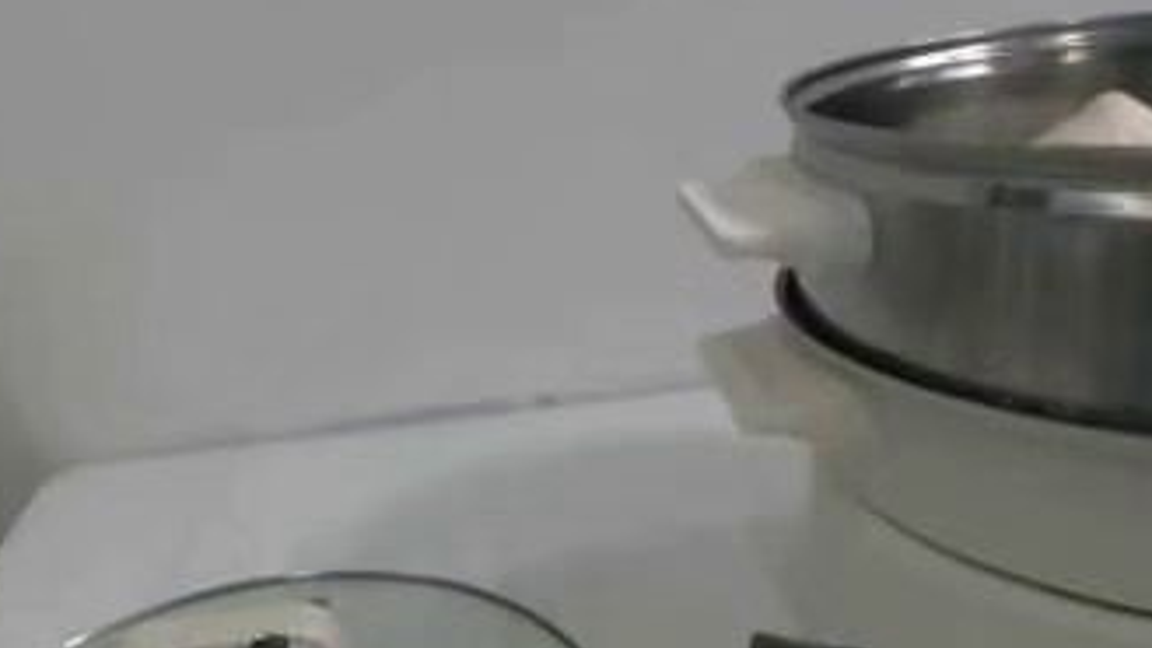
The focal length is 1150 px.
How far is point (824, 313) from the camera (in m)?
0.382
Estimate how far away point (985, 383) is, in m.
0.317
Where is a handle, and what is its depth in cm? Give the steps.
Pixel: (775, 215)
Endpoints: (688, 211), (866, 211)
Size in pixels = 866 − 688 = 178 px
True size ≈ 5.7 cm
Distance from the camera = focal length × true size / size in pixels = 1150 × 5.7 / 178 = 36.8 cm
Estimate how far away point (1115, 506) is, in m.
0.303
